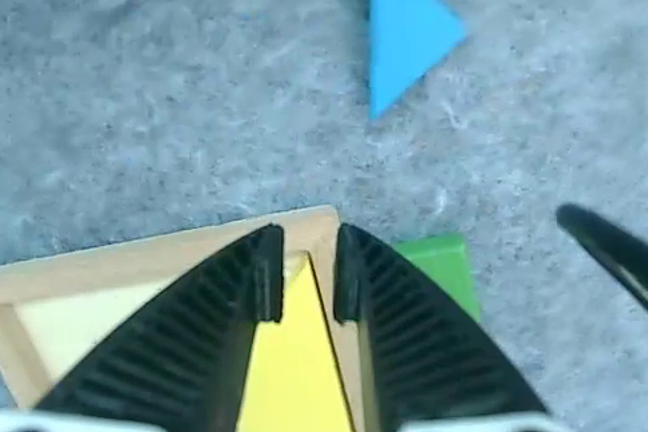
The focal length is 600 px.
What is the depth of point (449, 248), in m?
0.175
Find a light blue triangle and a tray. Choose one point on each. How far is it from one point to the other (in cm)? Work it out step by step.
Light blue triangle: at (409, 31), depth ≈ 15.2 cm
Tray: at (97, 276), depth ≈ 18.5 cm
Difference across the image ≈ 11.4 cm
Depth difference = 18.5 - 15.2 = 3.3 cm
Total distance = √(difference across the image² + depth difference²) = √(11.4² + 3.3²) = 11.9 cm
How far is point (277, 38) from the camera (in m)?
0.164
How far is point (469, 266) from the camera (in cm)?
18.5
